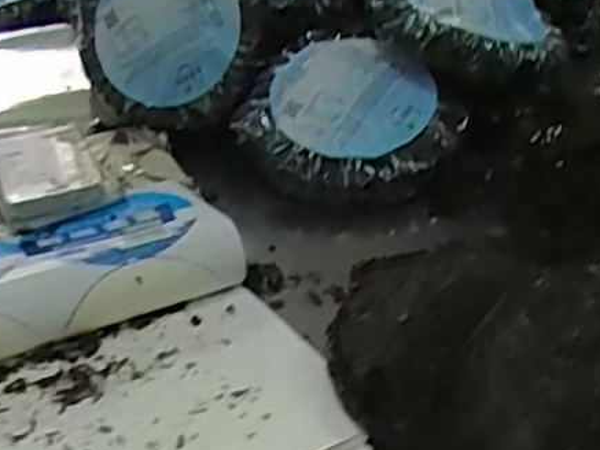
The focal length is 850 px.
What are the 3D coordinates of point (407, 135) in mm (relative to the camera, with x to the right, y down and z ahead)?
(95, -80, 766)

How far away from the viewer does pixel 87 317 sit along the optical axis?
58.8cm

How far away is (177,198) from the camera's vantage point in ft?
2.315

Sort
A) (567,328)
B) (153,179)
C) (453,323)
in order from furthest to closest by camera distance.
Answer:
(153,179)
(453,323)
(567,328)

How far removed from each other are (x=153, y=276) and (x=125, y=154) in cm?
23.8

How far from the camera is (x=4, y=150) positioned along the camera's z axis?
75.3cm

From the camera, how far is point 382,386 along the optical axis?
0.518 meters

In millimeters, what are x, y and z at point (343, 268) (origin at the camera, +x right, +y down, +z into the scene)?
(35, 35, 688)

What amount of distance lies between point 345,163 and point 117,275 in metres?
0.246

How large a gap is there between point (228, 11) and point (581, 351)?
0.524m

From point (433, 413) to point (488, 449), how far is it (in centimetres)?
4.7

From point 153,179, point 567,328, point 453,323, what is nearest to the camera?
point 567,328

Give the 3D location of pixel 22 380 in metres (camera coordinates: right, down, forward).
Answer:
(-0.185, 0.104, 0.562)

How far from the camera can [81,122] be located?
2.779 feet

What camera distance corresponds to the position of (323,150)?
0.757m

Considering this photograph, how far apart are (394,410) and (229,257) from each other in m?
0.182

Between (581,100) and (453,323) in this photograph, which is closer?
(453,323)

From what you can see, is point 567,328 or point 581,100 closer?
point 567,328

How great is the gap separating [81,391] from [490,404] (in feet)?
0.871

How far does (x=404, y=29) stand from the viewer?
0.772 metres

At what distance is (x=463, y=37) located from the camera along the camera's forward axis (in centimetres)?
76.7

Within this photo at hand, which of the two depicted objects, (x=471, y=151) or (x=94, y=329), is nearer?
(x=94, y=329)

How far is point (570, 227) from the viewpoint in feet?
2.236
